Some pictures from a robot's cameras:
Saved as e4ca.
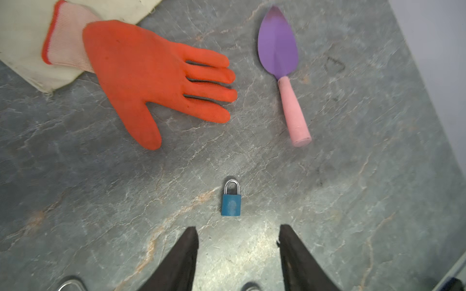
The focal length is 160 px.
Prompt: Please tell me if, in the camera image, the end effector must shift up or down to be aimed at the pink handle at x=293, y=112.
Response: up

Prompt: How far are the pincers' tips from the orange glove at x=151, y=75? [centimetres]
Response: 18.8

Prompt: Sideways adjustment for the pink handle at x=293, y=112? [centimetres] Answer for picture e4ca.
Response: right by 8.3

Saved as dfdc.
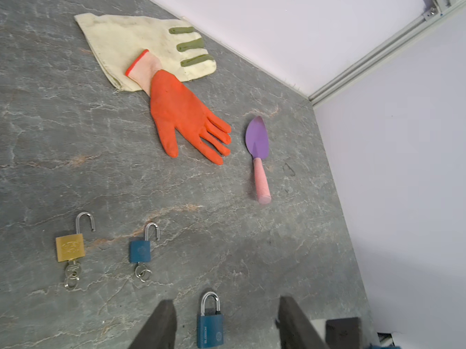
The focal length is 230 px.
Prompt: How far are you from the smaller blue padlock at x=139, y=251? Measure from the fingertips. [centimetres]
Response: 22.6

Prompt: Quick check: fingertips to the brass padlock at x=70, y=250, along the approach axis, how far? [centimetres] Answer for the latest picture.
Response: 13.2

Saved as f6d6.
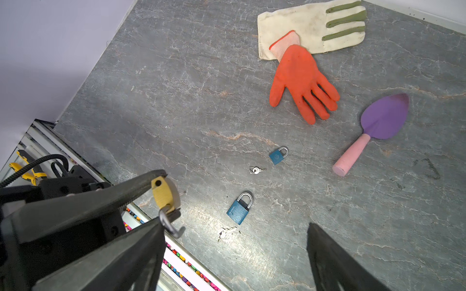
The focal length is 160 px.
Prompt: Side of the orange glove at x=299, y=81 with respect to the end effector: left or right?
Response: right

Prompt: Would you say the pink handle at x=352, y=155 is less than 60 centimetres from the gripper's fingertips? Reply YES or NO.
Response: YES.

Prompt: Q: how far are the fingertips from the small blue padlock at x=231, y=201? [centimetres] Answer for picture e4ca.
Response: 11.3

